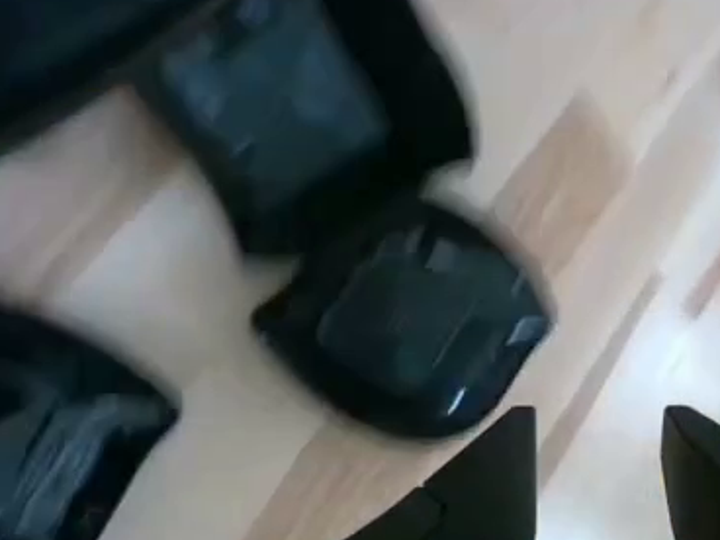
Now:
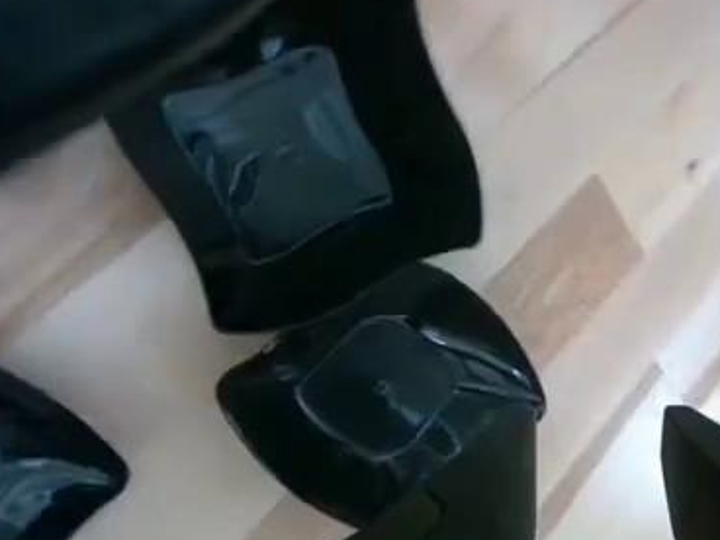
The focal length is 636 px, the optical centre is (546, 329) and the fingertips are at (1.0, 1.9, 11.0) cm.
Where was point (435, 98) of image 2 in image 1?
[415, 32]
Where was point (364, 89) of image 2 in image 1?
[350, 22]
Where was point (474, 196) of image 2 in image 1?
[462, 124]
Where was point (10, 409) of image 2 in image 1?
[66, 366]
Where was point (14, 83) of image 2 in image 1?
[11, 65]
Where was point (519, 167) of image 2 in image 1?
[509, 85]
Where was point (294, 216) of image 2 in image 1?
[301, 157]
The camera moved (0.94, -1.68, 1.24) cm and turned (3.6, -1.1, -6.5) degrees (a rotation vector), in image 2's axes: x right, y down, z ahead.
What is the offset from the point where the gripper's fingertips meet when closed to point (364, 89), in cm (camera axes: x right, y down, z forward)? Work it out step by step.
In image 1: (350, 22)
Lens distortion: small
Without the rotation = (350, 22) rotated by (-3.6, 1.1, 6.5) degrees = (401, 53)
Parallax in x = 401 − 364 = 37 px
Pixels from centre = 401 − 546 = -145 px
Depth = (focal length × move right − pixels from centre × move ahead) / parallax = (636 × 0.94 − (-145) × 1.24) / 37 = (597.84 − (-179.8)) / 37 = 777.64 / 37 = 21.0 cm
Right of the camera = (x − centre x) × depth / focal length = (364 − 546) × 21.0 / 636 = -6.0 cm
Down from the camera = (y − centre y) × depth / focal length = (89 − 329) × 21.0 / 636 = -7.9 cm
From the fingertips = (right, down, depth) − fingertips = (-6.0, -7.9, 21.0) − (1.0, 1.9, 11.0) = (-7.0, -9.8, 10.0) cm
Between the fingers? no
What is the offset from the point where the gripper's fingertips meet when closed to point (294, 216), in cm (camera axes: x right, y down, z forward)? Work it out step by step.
In image 1: (301, 157)
Lens distortion: small
Without the rotation = (301, 157) rotated by (-3.6, 1.1, 6.5) degrees = (337, 175)
Parallax in x = 337 − 294 = 43 px
Pixels from centre = 337 − 546 = -209 px
Depth = (focal length × move right − pixels from centre × move ahead) / parallax = (636 × 0.94 − (-209) × 1.24) / 43 = (597.84 − (-259.16)) / 43 = 857 / 43 = 19.9 cm
Right of the camera = (x − centre x) × depth / focal length = (294 − 546) × 19.9 / 636 = -7.9 cm
Down from the camera = (y − centre y) × depth / focal length = (216 − 329) × 19.9 / 636 = -3.5 cm
From the fingertips = (right, down, depth) − fingertips = (-7.9, -3.5, 19.9) − (1.0, 1.9, 11.0) = (-8.9, -5.4, 8.9) cm
Between the fingers? no
